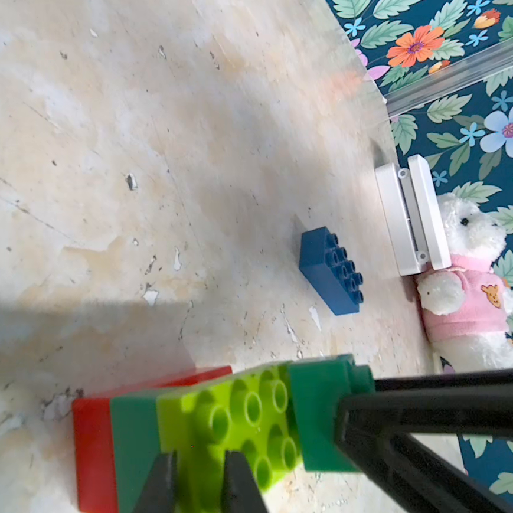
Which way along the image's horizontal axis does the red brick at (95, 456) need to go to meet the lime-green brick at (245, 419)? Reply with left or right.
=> right
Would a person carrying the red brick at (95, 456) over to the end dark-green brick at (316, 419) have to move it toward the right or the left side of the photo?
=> right
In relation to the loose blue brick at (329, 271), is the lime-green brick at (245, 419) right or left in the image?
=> left
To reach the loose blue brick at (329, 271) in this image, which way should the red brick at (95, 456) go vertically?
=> up
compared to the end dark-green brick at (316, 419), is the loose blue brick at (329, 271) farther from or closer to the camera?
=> farther
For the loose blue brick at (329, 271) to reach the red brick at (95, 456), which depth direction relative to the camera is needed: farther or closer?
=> closer
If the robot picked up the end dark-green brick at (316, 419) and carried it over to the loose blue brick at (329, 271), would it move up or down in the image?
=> up
